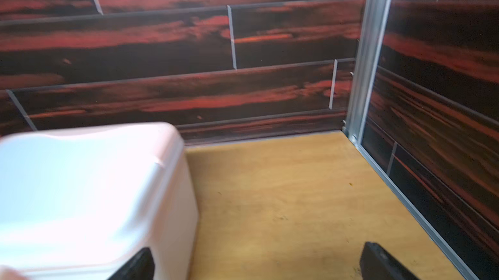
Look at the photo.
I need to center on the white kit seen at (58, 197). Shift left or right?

left

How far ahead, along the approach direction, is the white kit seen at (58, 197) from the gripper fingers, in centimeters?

7.1

